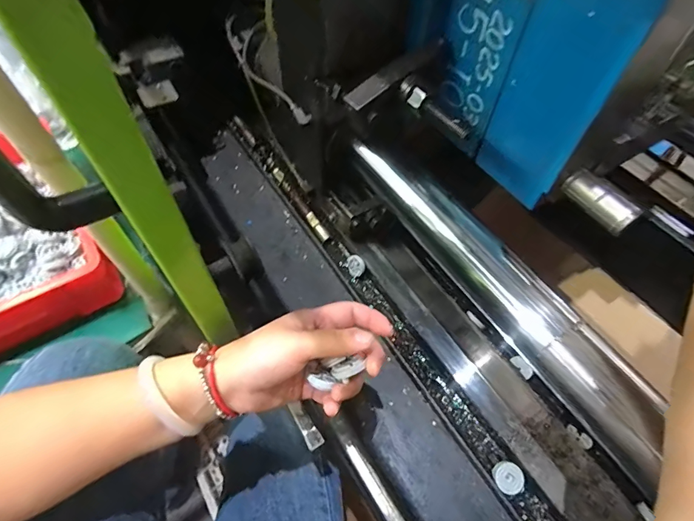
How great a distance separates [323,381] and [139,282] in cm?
32.6

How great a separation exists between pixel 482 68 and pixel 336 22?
0.485 feet

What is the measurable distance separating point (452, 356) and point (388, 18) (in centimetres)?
37.1

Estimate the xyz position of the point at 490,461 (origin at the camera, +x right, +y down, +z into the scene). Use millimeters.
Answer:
(156, 219, 423)

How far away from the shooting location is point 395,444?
1.425 feet

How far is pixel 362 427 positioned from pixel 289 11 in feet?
1.492

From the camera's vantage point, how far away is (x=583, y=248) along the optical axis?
76.2 centimetres

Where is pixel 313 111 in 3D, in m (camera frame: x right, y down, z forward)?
(-0.038, -0.176, 0.472)

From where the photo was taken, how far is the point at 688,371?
0.838 feet

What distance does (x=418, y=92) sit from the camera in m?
0.383

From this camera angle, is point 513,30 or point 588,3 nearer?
point 588,3

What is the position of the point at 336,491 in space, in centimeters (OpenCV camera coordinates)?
(-1.2, 29.6, 50.4)

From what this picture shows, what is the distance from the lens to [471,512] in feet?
1.317

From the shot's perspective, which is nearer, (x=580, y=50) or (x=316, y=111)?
(x=580, y=50)

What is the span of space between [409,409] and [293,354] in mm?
234

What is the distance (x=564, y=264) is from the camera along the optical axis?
776 mm

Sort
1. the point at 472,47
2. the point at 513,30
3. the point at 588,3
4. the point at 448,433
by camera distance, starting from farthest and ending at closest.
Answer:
the point at 448,433
the point at 472,47
the point at 513,30
the point at 588,3

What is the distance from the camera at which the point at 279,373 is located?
0.919 ft

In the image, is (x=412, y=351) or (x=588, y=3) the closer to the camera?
(x=588, y=3)

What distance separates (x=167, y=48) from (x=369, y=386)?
525 mm

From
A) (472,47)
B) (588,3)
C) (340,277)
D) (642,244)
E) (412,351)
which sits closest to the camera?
(588,3)

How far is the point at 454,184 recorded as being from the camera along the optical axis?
732 mm

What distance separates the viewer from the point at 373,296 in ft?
1.766
